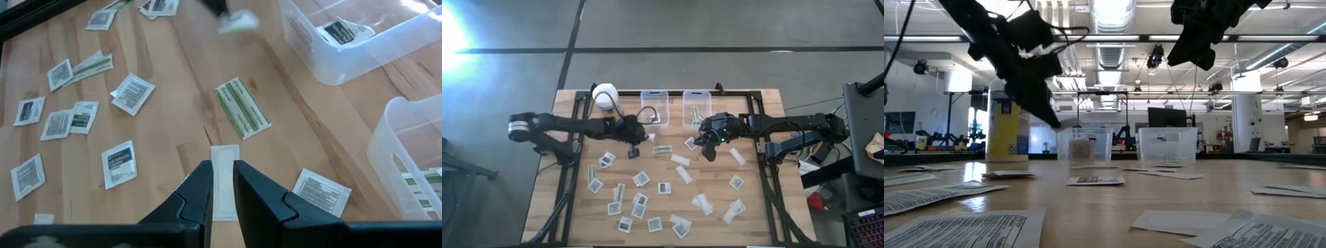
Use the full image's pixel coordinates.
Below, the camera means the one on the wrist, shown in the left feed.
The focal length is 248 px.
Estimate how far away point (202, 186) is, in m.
0.08
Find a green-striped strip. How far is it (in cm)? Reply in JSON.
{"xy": [243, 109], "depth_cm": 32.7}
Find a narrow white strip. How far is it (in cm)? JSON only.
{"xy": [224, 186], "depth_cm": 29.3}
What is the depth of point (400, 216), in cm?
23.7
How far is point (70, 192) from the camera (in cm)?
34.5
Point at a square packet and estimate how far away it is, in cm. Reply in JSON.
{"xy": [320, 190], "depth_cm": 26.3}
